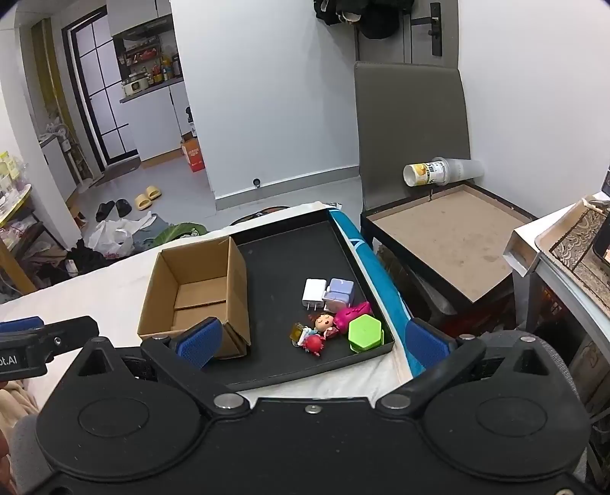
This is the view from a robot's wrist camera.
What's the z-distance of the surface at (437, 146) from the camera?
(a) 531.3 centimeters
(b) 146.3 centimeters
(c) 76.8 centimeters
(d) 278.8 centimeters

(c) 76.8 centimeters

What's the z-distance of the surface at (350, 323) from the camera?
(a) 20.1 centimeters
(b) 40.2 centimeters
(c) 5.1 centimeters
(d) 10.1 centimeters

(b) 40.2 centimeters

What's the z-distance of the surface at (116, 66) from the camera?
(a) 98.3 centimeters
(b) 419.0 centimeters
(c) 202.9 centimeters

(c) 202.9 centimeters

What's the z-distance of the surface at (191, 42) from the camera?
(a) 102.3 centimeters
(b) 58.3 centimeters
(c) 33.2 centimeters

(a) 102.3 centimeters

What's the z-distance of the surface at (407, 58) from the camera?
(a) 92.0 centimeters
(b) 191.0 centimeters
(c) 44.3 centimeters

(a) 92.0 centimeters

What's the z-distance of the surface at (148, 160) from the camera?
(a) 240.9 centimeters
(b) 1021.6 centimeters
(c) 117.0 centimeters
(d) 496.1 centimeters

(a) 240.9 centimeters

